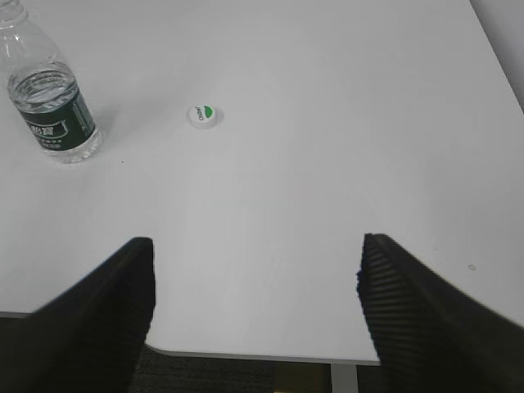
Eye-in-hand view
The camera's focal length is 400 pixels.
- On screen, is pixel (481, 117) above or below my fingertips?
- above
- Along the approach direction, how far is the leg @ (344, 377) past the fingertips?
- about 6.4in
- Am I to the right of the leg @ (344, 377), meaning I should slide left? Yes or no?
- no
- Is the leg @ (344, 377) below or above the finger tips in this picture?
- below
